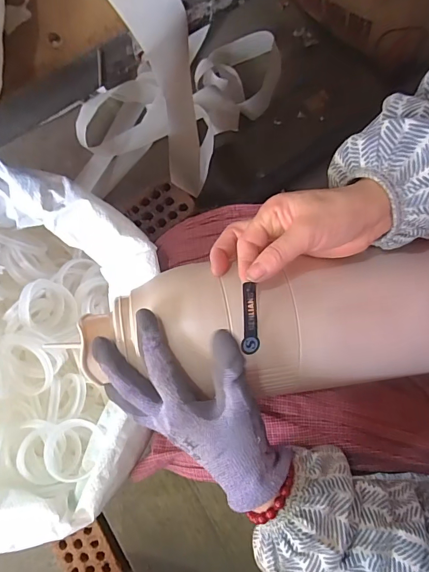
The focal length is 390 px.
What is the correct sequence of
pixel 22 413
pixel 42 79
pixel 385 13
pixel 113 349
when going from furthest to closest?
pixel 385 13
pixel 22 413
pixel 42 79
pixel 113 349

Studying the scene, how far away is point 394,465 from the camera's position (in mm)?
378

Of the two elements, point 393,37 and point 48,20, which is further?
point 393,37

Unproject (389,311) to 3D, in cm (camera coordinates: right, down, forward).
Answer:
(14.7, 2.2, 31.4)

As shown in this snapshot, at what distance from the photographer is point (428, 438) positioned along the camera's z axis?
14.52 inches

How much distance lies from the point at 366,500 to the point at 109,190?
3.407 ft

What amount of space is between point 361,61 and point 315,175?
0.486 meters

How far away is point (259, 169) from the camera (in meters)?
1.002

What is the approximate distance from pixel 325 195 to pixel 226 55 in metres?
1.074

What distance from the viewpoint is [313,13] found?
4.058 ft

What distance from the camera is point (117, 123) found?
1166 mm

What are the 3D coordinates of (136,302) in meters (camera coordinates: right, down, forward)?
(-0.064, 0.015, 0.321)

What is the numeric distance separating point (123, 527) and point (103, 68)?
804 mm

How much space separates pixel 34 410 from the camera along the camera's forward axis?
43.0 centimetres

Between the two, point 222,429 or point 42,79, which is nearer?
point 222,429

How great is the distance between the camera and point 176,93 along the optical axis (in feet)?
1.549

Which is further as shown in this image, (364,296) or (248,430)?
(364,296)

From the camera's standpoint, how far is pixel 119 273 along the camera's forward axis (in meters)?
0.447

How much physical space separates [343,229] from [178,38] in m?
0.281

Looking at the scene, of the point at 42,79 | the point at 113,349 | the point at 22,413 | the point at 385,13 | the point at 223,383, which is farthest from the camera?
the point at 385,13

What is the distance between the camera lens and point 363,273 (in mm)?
327

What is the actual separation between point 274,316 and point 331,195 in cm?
9.7

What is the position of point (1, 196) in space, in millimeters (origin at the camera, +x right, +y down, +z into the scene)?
(-226, -92, 435)
